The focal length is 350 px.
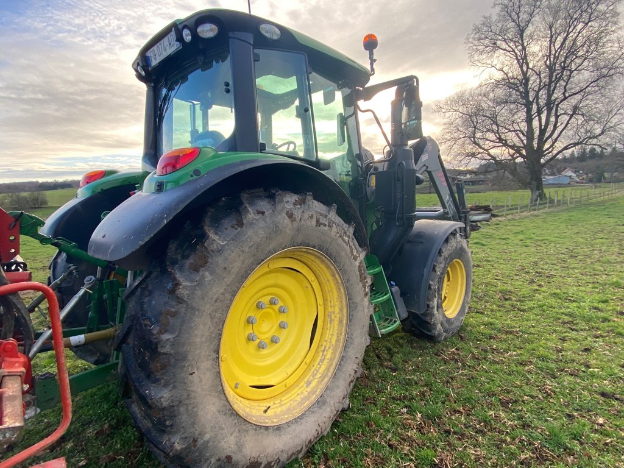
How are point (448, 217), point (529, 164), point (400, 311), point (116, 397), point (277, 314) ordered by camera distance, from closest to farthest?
point (277, 314) → point (116, 397) → point (400, 311) → point (448, 217) → point (529, 164)

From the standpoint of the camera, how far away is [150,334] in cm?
156

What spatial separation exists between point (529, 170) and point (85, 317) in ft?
95.7

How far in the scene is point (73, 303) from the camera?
2.07m

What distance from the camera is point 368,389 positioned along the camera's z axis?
2854 millimetres

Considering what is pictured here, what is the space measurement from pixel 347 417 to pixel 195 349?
4.62ft

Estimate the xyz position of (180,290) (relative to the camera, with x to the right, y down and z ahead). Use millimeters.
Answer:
(-597, 259, 1607)

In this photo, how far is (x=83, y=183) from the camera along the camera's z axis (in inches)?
126

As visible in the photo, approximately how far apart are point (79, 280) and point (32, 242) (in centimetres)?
1555

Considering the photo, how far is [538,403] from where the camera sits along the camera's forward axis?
267 centimetres

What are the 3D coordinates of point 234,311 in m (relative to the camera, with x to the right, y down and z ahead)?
(-0.45, 0.45, 2.03)

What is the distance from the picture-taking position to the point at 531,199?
77.0 feet

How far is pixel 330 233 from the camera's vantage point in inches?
88.2

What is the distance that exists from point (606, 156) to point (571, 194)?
2065 cm

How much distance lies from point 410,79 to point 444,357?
2.67 metres

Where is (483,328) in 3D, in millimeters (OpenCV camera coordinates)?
(1969, 1088, 4062)

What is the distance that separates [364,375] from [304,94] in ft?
7.80

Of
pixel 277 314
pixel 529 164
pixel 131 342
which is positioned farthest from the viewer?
pixel 529 164

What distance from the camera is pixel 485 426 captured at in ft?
7.96

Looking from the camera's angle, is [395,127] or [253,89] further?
[395,127]

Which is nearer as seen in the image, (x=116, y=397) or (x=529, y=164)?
(x=116, y=397)

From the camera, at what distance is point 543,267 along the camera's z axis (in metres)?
6.95

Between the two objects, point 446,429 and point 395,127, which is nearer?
point 446,429
